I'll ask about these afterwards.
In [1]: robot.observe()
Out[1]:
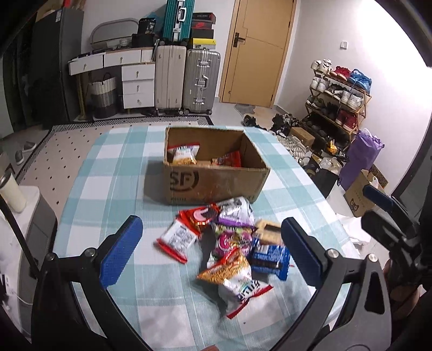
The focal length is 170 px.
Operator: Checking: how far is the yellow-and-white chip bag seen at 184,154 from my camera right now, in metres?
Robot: approximately 0.400 m
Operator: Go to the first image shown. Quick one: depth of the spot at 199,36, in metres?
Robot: approximately 1.406 m
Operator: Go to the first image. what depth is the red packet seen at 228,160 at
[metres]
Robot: approximately 0.411 m
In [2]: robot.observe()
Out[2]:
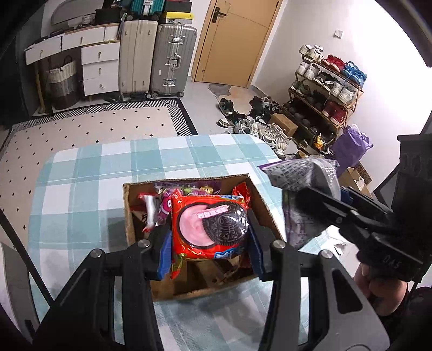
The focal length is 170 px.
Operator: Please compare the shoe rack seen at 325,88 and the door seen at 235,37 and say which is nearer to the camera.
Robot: the shoe rack
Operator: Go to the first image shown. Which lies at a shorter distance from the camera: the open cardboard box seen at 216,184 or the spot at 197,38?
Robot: the open cardboard box seen at 216,184
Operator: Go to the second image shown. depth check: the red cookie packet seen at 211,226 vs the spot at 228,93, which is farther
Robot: the spot at 228,93
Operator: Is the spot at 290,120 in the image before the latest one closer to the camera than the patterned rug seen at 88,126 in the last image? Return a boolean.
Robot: false
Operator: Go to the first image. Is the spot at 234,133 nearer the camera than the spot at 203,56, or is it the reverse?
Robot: the spot at 234,133
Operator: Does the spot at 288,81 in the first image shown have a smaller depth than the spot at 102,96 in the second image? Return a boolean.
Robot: false
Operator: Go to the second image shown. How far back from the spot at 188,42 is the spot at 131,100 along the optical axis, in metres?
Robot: approximately 0.205 m
